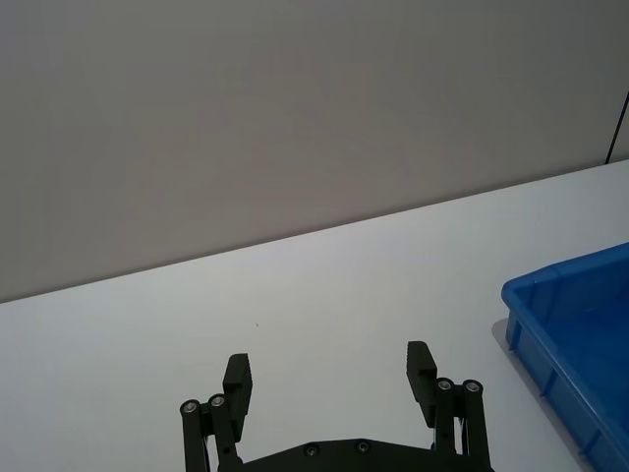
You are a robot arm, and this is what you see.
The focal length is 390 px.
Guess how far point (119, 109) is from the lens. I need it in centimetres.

Close to 40.2 cm.

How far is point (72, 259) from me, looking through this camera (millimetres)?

About 513 mm from the camera.

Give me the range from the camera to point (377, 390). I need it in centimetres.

35.7 cm, roughly.

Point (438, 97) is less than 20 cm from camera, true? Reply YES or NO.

NO

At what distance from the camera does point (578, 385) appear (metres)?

The camera is 0.258 m from point (578, 385).

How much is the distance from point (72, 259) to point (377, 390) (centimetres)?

About 42.8 cm apart.

